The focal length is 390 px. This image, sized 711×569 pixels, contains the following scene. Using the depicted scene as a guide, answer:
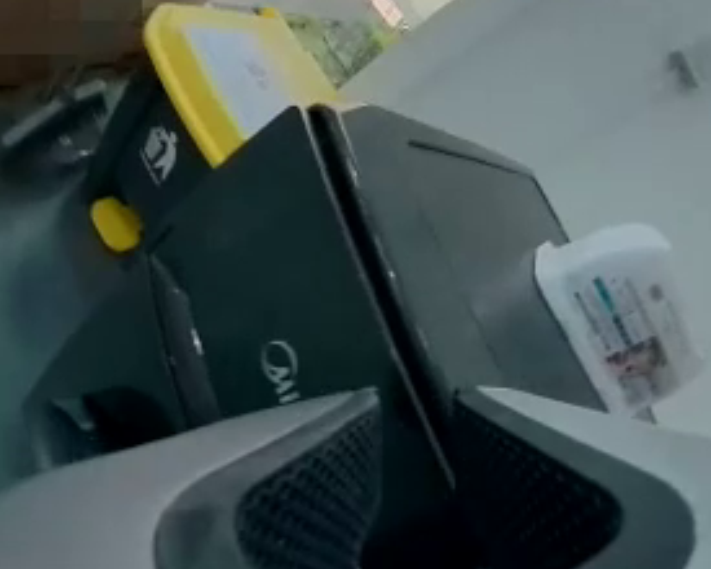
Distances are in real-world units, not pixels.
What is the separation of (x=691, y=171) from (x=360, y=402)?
0.88 metres

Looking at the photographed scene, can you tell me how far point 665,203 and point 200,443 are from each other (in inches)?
35.82

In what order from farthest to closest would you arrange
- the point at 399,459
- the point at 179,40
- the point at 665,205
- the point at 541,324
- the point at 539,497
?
the point at 665,205 > the point at 179,40 > the point at 541,324 > the point at 399,459 > the point at 539,497

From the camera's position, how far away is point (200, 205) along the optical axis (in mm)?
164

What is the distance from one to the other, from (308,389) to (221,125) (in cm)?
48.0

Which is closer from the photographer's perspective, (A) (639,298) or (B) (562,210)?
(A) (639,298)

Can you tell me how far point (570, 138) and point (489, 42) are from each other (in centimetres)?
25.1

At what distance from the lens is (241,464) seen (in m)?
0.08

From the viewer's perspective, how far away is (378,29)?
3.219ft

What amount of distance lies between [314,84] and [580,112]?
0.54 metres

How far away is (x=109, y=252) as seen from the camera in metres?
0.79

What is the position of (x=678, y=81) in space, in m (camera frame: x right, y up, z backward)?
(0.617, 0.366, -0.525)

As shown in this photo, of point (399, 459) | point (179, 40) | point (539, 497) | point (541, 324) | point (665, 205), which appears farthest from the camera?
point (665, 205)

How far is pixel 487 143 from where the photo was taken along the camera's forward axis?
72.0 centimetres

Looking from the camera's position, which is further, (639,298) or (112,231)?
(112,231)

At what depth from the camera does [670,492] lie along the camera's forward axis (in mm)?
51

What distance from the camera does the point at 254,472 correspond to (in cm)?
7.5

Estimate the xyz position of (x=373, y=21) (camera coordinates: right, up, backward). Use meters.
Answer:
(0.037, 0.760, -0.973)

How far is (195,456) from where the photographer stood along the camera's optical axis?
8.0cm

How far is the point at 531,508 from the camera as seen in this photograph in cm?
8.3

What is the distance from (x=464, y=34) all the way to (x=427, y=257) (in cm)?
67.9

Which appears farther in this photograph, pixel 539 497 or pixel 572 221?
pixel 572 221

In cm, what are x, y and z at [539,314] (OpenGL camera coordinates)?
(11.6, -2.2, -23.4)
